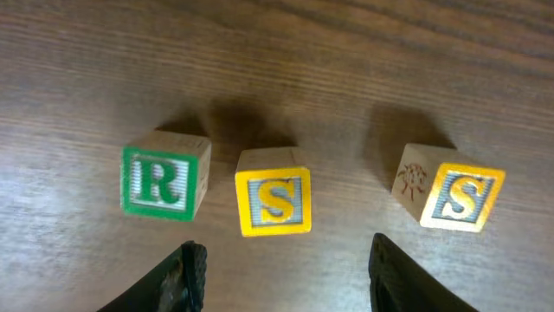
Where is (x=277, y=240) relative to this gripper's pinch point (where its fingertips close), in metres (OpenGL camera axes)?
(0.001, -0.014, -0.064)

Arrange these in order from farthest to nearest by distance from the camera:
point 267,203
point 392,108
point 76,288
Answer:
point 76,288
point 392,108
point 267,203

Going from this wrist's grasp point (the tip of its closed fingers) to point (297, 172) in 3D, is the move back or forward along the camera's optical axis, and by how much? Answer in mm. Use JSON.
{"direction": "forward", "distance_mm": 20}

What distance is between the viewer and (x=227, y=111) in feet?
0.449

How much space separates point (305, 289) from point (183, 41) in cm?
15.2

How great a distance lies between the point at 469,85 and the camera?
13.7cm

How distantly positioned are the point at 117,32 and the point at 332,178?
12.4 cm

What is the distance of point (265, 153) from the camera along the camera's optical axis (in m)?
0.135

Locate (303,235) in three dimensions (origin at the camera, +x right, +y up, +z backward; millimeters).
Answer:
(15, -45, -159)

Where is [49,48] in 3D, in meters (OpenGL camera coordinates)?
(-0.103, 0.048, -0.125)

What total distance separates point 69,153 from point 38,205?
0.036m

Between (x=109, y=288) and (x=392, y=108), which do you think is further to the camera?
(x=109, y=288)

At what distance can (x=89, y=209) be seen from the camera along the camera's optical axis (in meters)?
0.150

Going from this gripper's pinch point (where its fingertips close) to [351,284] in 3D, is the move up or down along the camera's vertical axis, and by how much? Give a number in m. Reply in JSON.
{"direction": "down", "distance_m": 0.045}

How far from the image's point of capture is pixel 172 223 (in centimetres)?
15.4

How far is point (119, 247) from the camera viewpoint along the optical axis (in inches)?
6.19

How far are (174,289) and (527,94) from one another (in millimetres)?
179

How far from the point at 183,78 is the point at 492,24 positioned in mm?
146

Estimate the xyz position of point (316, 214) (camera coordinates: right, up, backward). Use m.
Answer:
(0.021, -0.032, -0.156)

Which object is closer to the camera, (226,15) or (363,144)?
(226,15)

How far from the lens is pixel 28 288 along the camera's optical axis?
0.535ft

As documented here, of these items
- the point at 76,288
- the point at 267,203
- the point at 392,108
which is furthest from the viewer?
the point at 76,288

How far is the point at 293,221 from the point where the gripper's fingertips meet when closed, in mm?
28

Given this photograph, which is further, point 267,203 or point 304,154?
point 304,154

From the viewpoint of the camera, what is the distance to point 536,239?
0.546 ft

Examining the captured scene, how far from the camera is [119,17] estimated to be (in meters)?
0.123

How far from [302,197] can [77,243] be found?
0.132m
